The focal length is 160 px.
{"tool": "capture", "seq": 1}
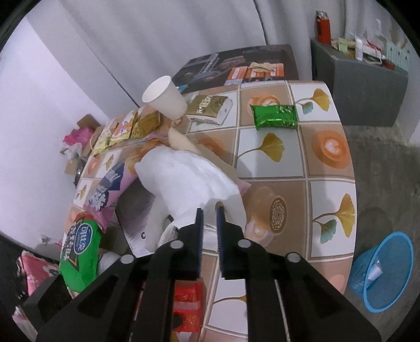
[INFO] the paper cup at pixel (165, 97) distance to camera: 28 centimetres.
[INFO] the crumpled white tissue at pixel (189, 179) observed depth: 16 centimetres.
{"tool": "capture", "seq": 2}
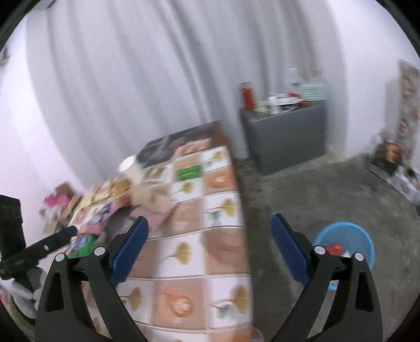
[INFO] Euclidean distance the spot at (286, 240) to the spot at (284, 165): 106 centimetres.
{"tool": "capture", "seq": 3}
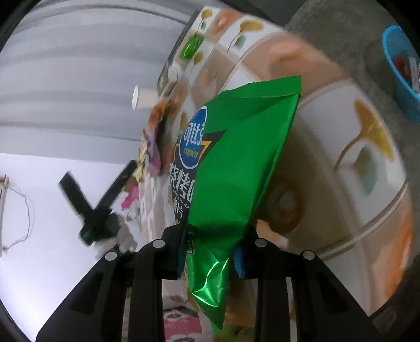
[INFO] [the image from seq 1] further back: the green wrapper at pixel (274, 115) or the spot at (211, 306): The green wrapper at pixel (274, 115).
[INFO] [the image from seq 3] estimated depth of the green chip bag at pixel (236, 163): 8 centimetres.
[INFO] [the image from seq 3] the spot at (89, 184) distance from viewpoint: 123 centimetres.
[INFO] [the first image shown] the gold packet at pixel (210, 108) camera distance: 27 centimetres.
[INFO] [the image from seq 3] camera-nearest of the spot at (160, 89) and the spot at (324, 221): The spot at (324, 221).
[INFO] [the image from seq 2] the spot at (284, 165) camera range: 103 centimetres.
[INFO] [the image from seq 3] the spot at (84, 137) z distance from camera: 108 centimetres.
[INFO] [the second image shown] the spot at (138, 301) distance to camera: 21 centimetres.
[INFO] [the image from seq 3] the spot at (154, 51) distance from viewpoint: 77 centimetres.
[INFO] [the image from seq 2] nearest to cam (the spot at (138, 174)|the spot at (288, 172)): The spot at (138, 174).
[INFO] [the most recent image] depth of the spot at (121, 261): 6 centimetres.
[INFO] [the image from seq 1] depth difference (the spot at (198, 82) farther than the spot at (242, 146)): 29 centimetres.
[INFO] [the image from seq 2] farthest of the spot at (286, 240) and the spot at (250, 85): The spot at (250, 85).
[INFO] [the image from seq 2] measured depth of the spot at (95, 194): 56 centimetres.
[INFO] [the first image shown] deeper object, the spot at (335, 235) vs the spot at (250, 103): The spot at (250, 103).
